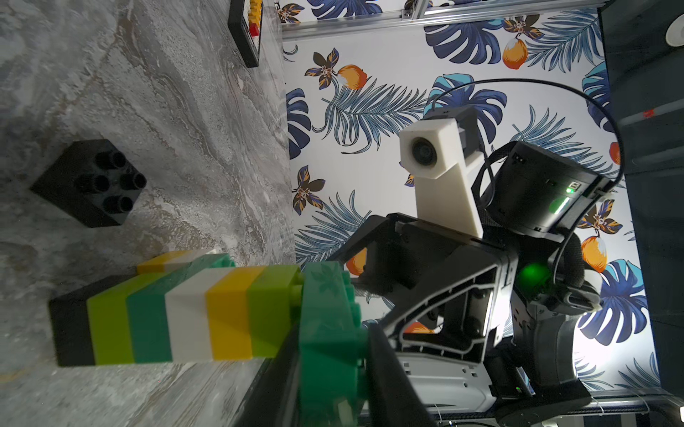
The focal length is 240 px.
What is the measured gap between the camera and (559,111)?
2.298 feet

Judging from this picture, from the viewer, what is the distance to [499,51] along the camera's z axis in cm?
71.1

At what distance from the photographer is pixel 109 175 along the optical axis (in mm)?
124

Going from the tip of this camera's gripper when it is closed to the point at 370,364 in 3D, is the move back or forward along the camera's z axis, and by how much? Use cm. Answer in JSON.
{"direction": "back", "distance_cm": 3.1}

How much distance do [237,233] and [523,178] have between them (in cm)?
30.8

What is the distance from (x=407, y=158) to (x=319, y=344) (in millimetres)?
135

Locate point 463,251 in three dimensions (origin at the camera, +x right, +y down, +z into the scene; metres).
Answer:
(0.080, 0.029, 0.152)

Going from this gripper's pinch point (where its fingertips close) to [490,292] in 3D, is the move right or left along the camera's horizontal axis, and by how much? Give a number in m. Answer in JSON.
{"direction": "right", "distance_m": 0.091}

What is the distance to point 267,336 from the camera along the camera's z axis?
4.16 inches

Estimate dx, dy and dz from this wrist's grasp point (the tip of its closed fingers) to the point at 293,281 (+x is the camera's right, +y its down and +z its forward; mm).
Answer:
(-21, -16, 18)

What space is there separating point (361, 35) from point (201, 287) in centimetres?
79.9

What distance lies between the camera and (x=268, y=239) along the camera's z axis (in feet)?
1.368

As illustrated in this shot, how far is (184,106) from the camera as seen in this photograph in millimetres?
217

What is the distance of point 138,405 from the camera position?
154mm

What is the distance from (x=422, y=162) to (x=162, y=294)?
0.159 meters

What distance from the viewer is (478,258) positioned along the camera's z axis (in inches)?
5.65

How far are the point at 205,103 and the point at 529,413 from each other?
56.4 centimetres

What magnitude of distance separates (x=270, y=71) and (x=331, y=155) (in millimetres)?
266

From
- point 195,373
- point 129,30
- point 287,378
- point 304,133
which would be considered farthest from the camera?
point 304,133

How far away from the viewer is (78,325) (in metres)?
0.110

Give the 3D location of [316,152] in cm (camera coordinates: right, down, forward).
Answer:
(-6.0, -13.8, 69.7)

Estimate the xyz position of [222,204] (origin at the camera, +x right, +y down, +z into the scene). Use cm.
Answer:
(-13.0, 0.2, 27.2)

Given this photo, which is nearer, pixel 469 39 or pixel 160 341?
pixel 160 341

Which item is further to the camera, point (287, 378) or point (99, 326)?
point (99, 326)

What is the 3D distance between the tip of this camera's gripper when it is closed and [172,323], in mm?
75

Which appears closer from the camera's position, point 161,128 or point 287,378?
point 287,378

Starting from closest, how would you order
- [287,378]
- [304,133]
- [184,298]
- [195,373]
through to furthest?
1. [287,378]
2. [184,298]
3. [195,373]
4. [304,133]
